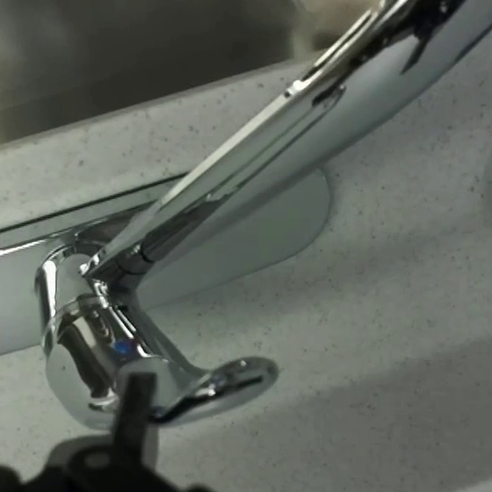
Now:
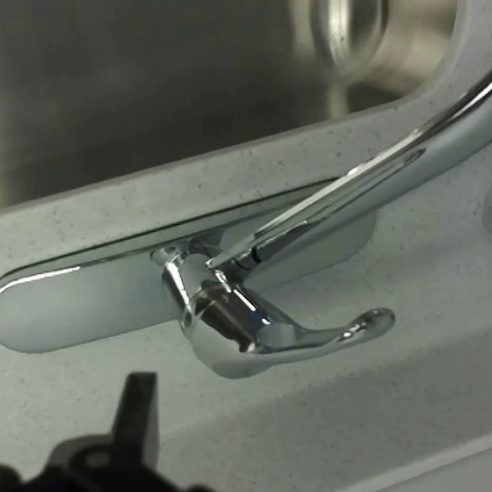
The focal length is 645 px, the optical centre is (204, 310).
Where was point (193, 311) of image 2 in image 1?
[55, 335]
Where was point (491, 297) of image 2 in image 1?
out of view
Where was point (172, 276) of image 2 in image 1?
[47, 284]
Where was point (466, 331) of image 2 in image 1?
[467, 338]
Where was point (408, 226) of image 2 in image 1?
[382, 209]
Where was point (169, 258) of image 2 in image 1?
[50, 257]
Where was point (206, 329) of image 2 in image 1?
[64, 363]
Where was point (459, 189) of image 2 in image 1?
[448, 159]
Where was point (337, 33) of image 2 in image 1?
out of view
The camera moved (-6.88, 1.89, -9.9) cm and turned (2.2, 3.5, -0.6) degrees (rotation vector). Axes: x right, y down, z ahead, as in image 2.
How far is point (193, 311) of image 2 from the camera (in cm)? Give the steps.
Match in image 1: (55, 335)
Lens distortion: small
Without the rotation = (55, 335) rotated by (-2.2, -3.5, 0.6) degrees = (12, 359)
Parallax in x = 12 - 193 = -181 px
Pixels from centre = 12 - 204 = -192 px
Depth = (focal length * move right - pixels from centre * move ahead) / parallax = (645 * (-6.88) - (-192) * (-9.9)) / (-181) = (-4437.6 - 1900.8) / (-181) = -6338.4 / (-181) = 35.0 cm
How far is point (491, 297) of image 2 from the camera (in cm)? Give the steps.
Match in image 1: out of view, so can't triangulate
Estimated depth ~ 52.1 cm
